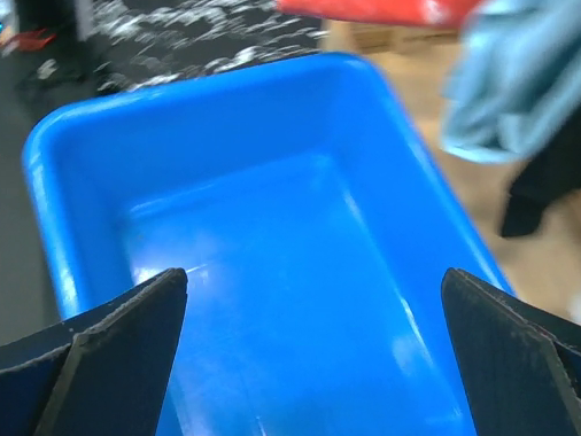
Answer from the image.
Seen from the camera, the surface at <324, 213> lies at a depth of 48.5 cm.
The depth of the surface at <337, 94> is 44.7 cm.
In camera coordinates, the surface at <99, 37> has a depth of 56.5 cm.
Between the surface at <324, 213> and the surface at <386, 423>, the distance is 21.5 cm.
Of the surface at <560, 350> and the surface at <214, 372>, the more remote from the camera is the surface at <214, 372>.
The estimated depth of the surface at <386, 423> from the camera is 39.9 cm.
